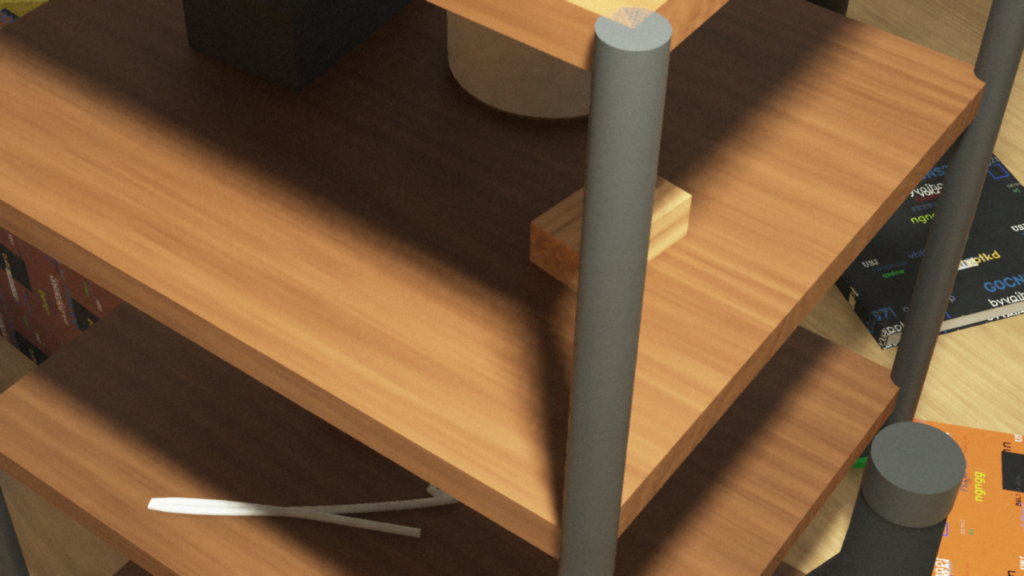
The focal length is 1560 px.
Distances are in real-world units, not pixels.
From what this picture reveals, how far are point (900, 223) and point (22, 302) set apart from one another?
0.550 meters

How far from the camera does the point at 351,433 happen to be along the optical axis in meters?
0.460

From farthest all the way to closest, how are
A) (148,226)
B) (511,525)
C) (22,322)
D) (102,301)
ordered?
(22,322), (102,301), (148,226), (511,525)

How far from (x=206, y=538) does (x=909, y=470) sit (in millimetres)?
280

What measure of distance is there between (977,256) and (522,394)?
24.26 inches

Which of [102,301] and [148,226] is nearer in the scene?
[148,226]

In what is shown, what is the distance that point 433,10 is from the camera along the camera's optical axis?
1.959 ft

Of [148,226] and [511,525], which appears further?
[148,226]

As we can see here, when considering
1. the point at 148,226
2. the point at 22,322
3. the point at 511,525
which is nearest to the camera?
the point at 511,525

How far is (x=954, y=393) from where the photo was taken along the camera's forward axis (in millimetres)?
926

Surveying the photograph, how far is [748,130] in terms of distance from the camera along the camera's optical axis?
547mm

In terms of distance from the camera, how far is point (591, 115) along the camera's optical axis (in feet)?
1.030

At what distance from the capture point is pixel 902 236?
3.302 ft

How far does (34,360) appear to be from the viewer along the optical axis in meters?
0.927

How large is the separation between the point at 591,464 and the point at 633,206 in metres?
0.084

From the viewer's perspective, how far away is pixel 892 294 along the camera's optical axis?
0.967m

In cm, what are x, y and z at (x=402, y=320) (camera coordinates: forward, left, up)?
(47.6, 3.4, -1.0)

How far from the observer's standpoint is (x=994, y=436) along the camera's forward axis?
0.877 m

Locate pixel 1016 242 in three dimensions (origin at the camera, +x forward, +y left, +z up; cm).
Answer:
(100.4, -32.5, 2.9)

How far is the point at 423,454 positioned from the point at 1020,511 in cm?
50.2

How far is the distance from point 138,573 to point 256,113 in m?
0.346

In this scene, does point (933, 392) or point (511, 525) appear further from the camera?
point (933, 392)

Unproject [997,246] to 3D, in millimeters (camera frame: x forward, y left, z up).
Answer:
(1001, -312, 27)
